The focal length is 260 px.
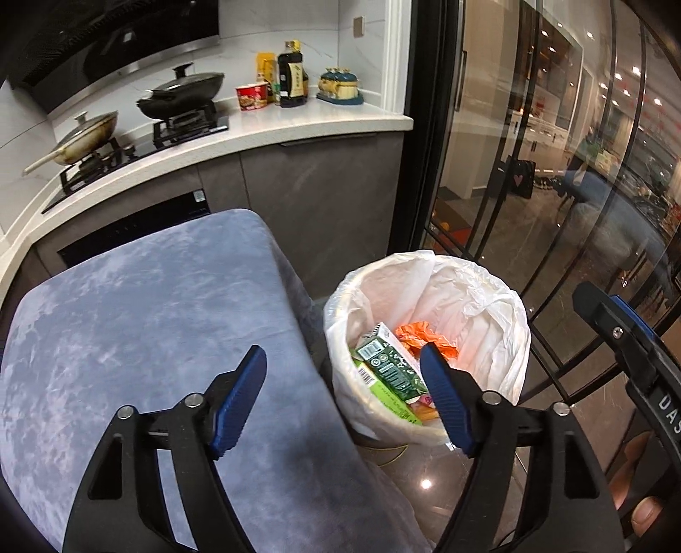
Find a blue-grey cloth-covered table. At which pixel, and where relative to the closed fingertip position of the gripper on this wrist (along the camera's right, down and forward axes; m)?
(141, 323), offset (-0.259, 0.026, 0.132)

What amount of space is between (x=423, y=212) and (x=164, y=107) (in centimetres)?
93.1

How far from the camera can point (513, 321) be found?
286 mm

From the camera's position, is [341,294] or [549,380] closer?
[341,294]

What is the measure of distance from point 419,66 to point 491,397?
88.6cm

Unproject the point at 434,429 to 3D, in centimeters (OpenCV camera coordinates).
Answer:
(8.9, 14.5, 20.8)

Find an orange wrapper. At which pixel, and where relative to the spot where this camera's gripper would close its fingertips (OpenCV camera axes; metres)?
(421, 335), offset (0.127, 0.060, 0.267)

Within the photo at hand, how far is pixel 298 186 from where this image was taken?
29.09 inches

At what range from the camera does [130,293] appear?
0.294 meters

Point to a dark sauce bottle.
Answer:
(293,74)

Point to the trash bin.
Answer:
(506,340)

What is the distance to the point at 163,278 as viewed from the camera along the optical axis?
31.6 centimetres

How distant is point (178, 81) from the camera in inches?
20.44

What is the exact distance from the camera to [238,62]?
772mm

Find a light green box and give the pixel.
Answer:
(383, 393)

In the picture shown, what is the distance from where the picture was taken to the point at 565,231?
16.13 inches

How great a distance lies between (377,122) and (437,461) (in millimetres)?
1142

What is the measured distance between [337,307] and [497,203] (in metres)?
0.541

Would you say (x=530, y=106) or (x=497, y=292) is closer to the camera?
(x=497, y=292)

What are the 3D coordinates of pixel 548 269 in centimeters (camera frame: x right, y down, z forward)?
(49.0, -1.7, 47.7)

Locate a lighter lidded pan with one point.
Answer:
(85, 132)

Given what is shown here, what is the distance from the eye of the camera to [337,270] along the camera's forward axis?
3.534 feet

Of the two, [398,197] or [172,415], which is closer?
[172,415]
